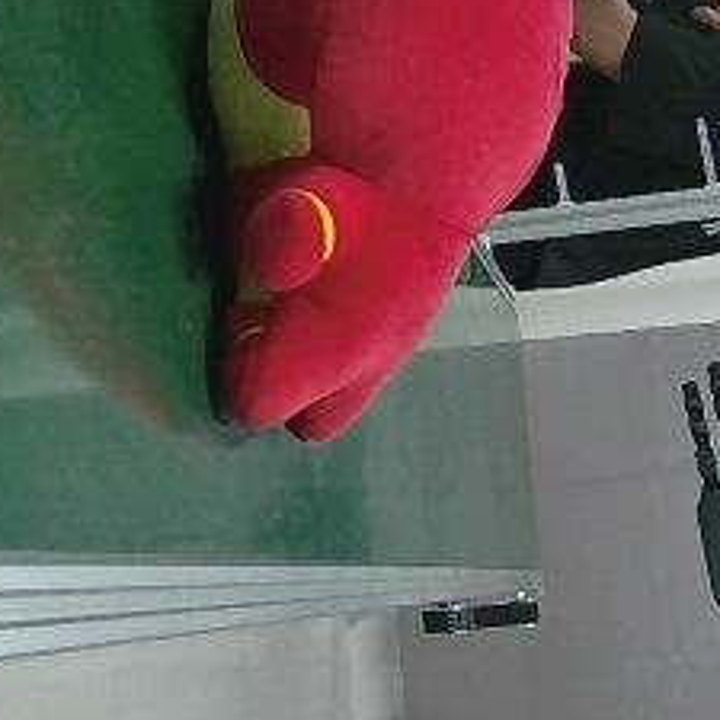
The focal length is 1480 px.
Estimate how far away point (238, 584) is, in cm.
44.2
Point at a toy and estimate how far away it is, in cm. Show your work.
Position in the image: (392, 11)
Endpoints: (225, 139), (548, 139)
Apparent span = 548 − 225 = 323 px
Physical span ≈ 10.1 cm
Distance from the camera = focal length × physical span ÷ apparent span = 1480 × 10.1 ÷ 323 = 46.3 cm
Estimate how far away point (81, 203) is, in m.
0.35
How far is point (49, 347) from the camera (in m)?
0.32
